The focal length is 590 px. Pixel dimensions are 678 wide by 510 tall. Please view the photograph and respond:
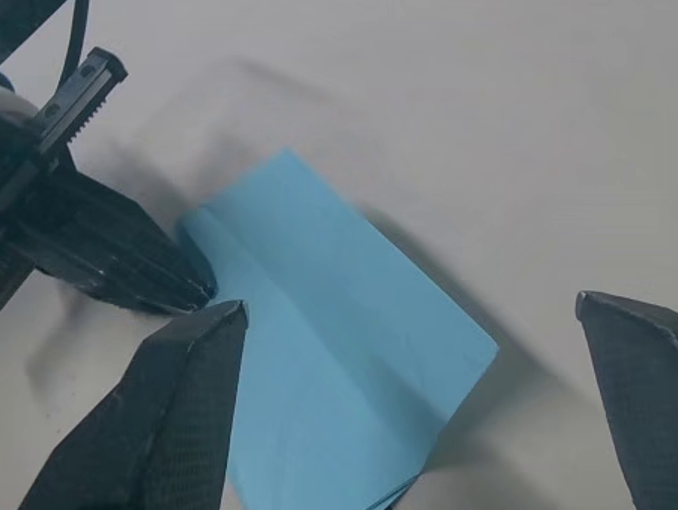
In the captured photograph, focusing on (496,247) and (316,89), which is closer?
(496,247)

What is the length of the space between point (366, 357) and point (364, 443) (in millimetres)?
20

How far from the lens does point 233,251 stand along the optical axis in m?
0.20

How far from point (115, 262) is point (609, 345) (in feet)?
0.49

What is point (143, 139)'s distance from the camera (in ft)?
0.97

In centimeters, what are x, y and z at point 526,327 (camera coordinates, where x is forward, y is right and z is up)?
(13.8, 4.5, -1.7)

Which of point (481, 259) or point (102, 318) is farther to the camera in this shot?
point (102, 318)

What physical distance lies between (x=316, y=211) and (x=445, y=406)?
0.247 ft

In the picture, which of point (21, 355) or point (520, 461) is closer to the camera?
point (520, 461)

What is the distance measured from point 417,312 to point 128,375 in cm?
7.7

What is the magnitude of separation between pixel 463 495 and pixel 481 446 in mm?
11

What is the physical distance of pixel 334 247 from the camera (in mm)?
164

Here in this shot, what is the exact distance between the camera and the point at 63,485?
0.06 meters

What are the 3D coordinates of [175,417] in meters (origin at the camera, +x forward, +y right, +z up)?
(0.068, -0.019, -0.018)

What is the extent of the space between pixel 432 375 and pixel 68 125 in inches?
5.82

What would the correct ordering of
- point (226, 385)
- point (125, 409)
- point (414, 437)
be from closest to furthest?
point (125, 409) → point (226, 385) → point (414, 437)

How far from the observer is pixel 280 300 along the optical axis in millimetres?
173

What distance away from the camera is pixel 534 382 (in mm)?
130

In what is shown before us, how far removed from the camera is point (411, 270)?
14.4cm

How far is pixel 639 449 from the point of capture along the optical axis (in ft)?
0.26

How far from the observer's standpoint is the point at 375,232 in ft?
0.52

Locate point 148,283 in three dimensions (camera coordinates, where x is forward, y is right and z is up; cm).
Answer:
(18.8, -6.0, -0.9)

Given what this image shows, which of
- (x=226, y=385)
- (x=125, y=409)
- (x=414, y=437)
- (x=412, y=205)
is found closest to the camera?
(x=125, y=409)
